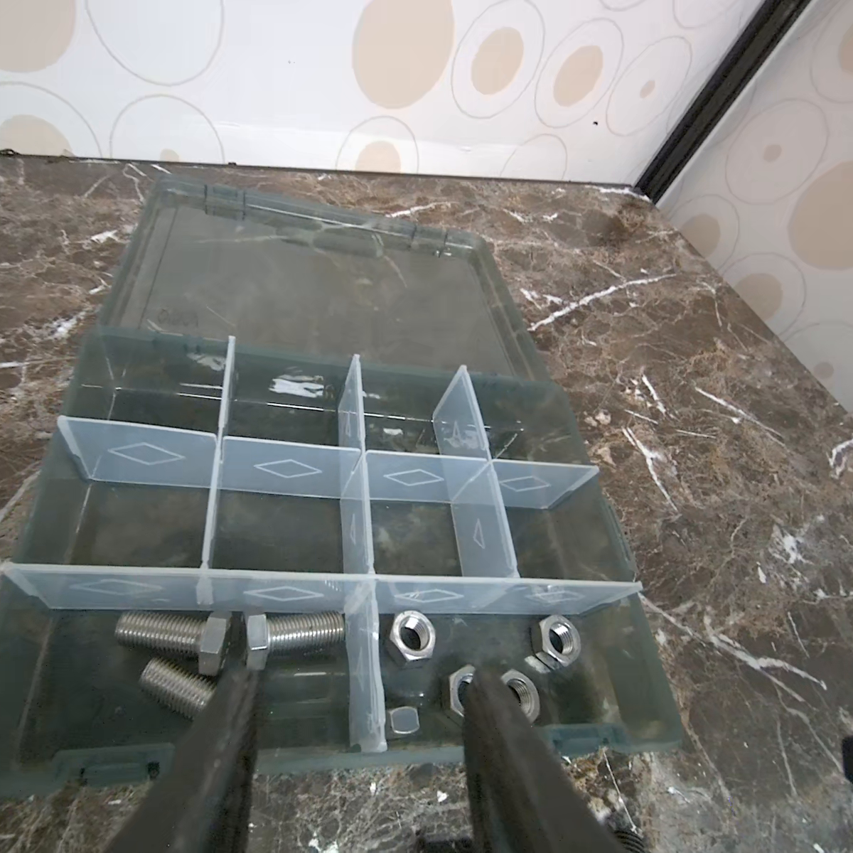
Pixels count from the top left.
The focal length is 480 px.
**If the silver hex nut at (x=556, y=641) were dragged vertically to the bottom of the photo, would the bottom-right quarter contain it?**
yes

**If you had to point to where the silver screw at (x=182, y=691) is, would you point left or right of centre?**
left

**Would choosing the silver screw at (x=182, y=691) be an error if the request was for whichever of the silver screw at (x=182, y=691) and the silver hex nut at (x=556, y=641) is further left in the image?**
no

